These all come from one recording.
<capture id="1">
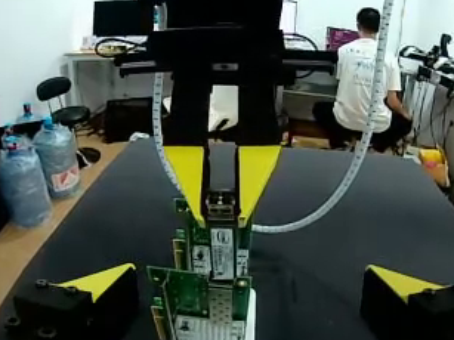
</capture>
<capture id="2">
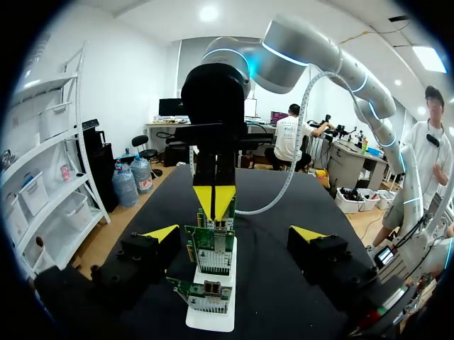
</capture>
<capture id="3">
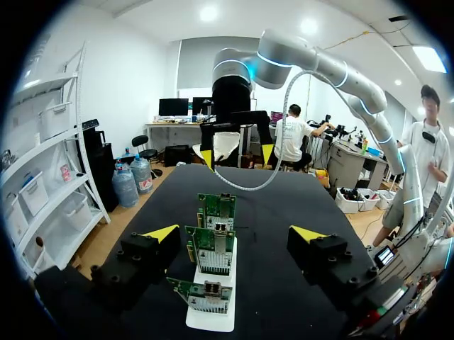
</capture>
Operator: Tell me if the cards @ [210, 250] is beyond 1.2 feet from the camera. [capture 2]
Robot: No.
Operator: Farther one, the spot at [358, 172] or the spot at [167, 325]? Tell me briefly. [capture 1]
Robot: The spot at [358, 172], it's more distant.
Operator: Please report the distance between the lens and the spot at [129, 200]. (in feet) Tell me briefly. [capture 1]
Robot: About 1.6 feet.
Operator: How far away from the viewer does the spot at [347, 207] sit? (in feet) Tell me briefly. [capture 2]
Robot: Approximately 4.7 feet.
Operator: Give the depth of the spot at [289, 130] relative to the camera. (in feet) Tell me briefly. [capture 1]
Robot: It's 8.2 feet away.
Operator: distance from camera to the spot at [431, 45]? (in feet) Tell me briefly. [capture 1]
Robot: 7.9 feet, roughly.
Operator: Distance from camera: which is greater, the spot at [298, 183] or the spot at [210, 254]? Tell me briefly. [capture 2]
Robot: Probably the spot at [298, 183].
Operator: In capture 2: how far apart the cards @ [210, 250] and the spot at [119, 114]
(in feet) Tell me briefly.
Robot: Estimated: 7.7 feet.
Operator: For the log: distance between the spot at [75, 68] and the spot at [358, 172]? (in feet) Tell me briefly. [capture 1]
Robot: Straight line: 9.0 feet.
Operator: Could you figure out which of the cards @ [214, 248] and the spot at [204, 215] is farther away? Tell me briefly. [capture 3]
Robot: The spot at [204, 215] is more distant.
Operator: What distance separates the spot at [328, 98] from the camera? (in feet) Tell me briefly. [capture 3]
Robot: Estimated at 7.7 feet.
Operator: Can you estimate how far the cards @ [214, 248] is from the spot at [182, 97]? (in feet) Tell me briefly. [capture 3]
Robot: My estimate is 10.7 feet.
